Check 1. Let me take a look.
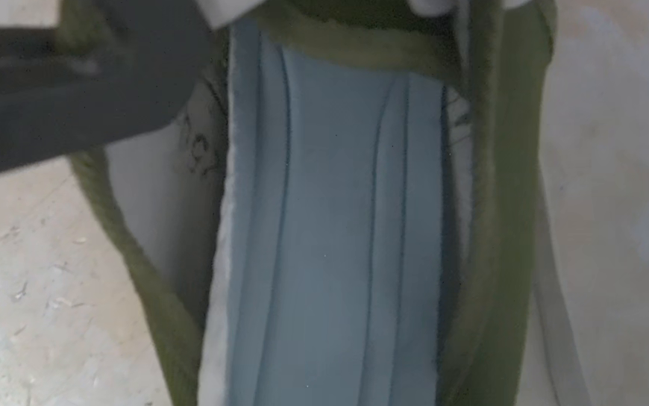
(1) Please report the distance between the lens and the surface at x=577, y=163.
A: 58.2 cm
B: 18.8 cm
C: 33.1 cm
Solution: B
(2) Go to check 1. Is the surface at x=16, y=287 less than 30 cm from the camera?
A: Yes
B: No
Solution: A
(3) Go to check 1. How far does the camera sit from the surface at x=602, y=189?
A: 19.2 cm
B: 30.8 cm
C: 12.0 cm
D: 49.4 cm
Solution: A
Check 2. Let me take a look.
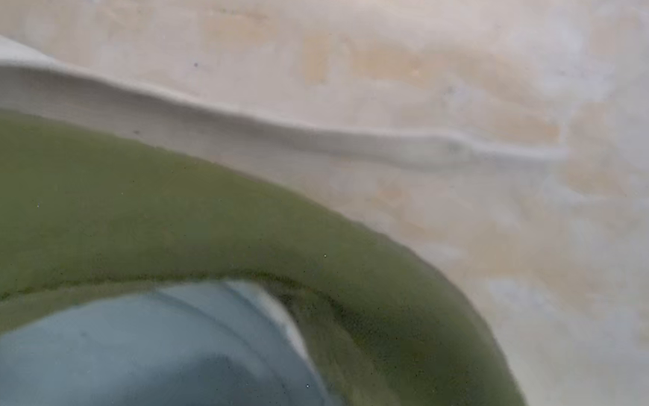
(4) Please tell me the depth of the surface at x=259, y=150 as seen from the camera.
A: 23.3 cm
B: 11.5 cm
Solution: B
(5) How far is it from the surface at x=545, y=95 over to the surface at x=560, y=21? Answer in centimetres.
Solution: 1.5 cm
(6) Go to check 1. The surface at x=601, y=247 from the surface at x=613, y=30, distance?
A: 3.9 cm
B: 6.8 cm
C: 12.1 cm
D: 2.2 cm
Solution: B
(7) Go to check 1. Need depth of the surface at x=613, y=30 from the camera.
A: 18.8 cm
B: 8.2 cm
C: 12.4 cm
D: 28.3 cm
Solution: A
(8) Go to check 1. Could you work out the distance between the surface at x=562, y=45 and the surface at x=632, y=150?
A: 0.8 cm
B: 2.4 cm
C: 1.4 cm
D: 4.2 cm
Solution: D
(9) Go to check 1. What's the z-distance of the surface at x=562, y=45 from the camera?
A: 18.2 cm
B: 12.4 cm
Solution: A
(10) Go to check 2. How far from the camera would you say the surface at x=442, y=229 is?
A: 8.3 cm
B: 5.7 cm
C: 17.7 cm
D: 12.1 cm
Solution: D
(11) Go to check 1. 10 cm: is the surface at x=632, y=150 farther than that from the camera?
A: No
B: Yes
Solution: B
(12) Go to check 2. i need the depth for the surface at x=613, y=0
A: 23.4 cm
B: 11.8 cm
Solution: B
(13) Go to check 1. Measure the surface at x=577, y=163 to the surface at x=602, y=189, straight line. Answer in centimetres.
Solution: 1.2 cm
